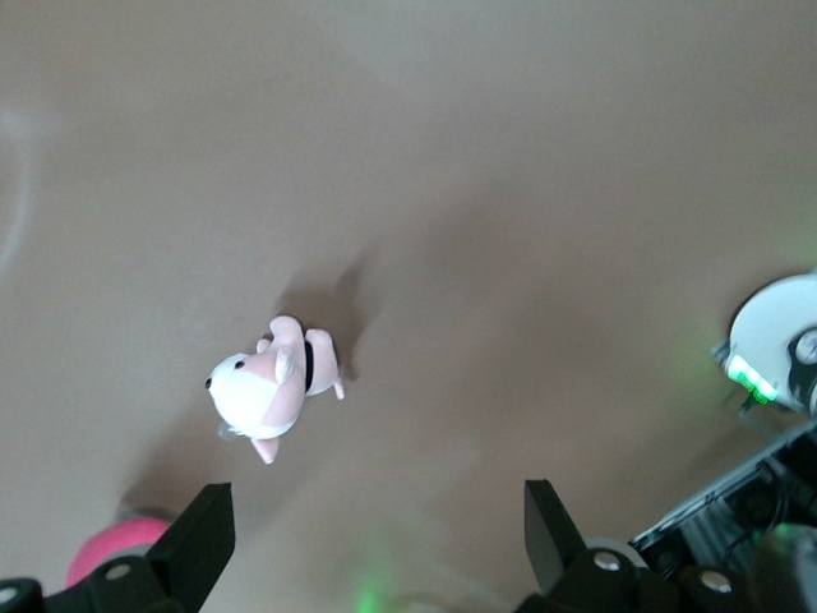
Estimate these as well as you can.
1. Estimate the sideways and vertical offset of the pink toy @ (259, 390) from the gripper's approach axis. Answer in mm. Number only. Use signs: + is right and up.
(-161, -81)
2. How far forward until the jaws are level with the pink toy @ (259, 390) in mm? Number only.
401
